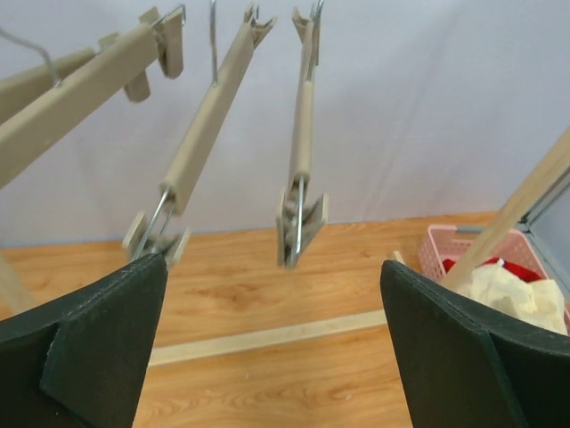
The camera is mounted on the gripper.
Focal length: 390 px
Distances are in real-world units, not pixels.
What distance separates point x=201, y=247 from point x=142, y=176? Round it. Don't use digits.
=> Nineteen centimetres.
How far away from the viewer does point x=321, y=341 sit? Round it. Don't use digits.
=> Sixty-six centimetres.
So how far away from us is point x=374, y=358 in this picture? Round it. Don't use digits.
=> Sixty-six centimetres.
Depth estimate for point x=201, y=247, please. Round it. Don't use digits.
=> Seventy-five centimetres.
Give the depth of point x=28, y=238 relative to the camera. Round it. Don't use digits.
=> Sixty-eight centimetres.
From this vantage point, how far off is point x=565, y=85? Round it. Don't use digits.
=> Sixty-eight centimetres.
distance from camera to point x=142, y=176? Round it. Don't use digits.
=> Sixty-four centimetres.
